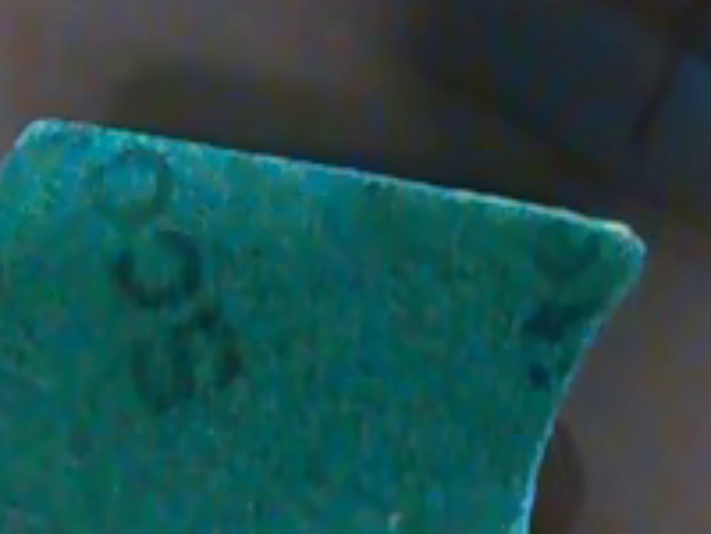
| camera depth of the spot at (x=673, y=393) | 16.1 cm |
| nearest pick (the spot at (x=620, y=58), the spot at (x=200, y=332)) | The spot at (x=200, y=332) |
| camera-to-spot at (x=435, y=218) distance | 12.6 cm |
